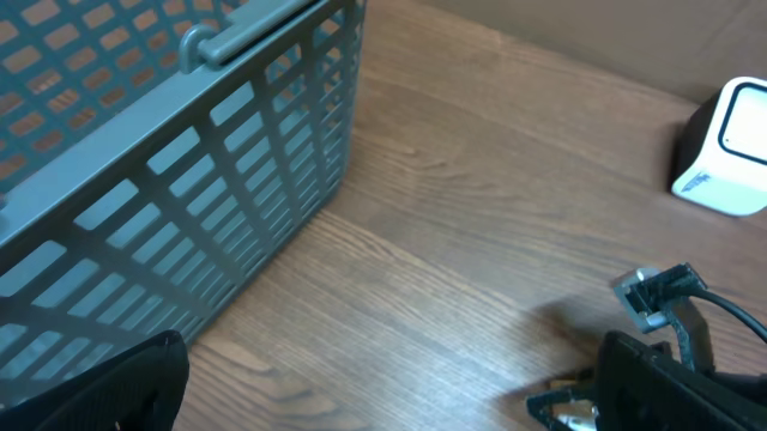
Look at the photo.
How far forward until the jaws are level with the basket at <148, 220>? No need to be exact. 0.10m.
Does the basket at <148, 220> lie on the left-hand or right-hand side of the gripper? Left.
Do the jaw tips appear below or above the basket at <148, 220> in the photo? Below.
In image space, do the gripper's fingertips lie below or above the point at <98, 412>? Above.
